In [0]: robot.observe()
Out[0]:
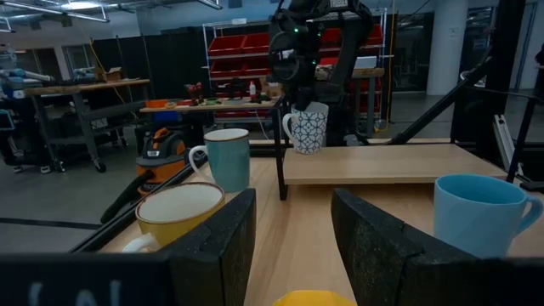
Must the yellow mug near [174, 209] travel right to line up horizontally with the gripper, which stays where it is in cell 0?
Yes.
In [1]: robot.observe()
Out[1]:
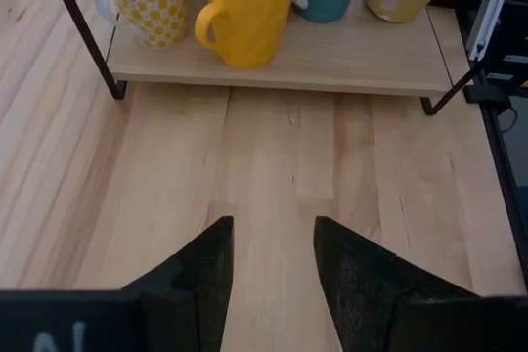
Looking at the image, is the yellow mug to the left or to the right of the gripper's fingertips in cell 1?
left
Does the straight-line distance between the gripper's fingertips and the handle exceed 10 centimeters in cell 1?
Yes.
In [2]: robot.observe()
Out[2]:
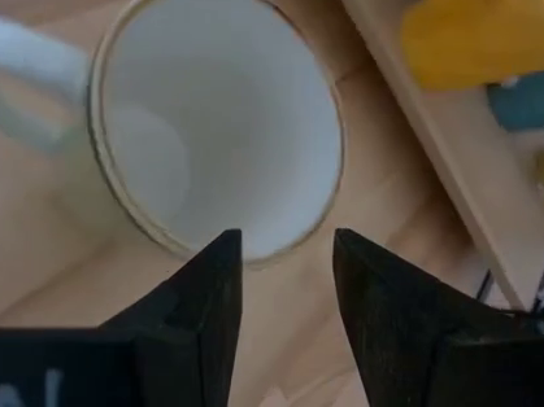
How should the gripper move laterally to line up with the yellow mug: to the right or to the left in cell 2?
right
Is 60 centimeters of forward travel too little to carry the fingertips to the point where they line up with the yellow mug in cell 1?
No.
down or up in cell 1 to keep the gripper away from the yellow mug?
down
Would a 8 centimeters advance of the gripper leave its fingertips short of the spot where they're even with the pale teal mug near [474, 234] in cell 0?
Yes.
